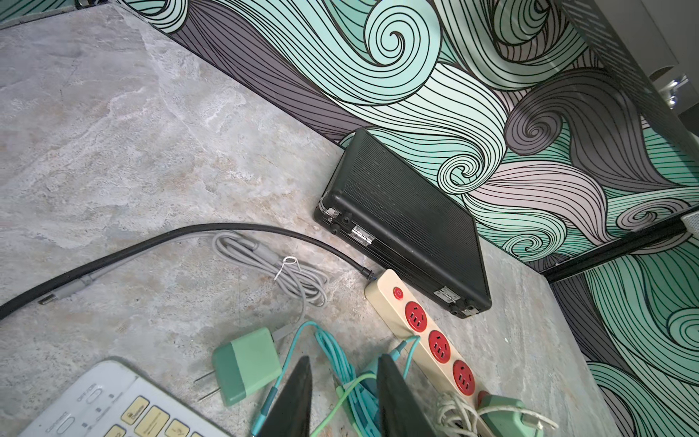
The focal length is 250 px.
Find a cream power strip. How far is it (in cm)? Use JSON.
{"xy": [440, 361], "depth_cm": 30.2}
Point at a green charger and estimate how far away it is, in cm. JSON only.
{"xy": [246, 358], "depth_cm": 19.8}
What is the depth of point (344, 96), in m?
0.473
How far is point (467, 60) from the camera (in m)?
0.418
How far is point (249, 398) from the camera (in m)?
0.207
